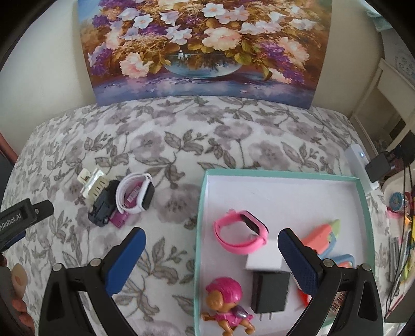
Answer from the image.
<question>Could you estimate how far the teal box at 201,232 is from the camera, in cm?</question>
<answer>18.0</answer>
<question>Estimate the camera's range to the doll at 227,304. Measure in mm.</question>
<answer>126</answer>
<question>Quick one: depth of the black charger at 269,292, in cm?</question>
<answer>13.4</answer>
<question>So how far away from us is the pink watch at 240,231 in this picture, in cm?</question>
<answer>19.7</answer>
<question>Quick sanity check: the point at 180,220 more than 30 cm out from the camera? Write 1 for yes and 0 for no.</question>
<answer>0</answer>
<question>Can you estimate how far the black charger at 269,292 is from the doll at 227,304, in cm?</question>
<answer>4.9</answer>
